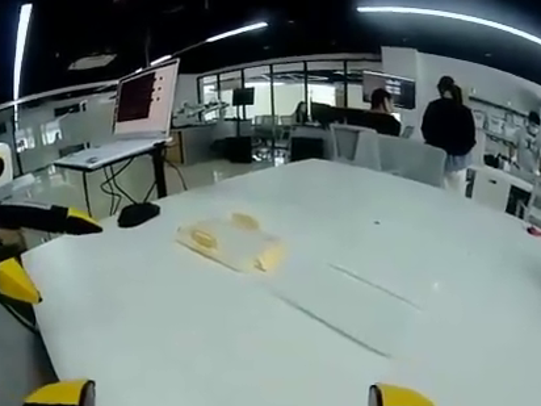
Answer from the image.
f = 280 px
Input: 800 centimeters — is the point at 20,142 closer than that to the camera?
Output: Yes.
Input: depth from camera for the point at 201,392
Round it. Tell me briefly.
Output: About 19 centimeters from the camera.
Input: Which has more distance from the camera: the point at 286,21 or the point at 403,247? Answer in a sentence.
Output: The point at 286,21 is more distant.
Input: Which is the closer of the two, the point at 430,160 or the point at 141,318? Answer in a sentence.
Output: The point at 141,318 is closer to the camera.
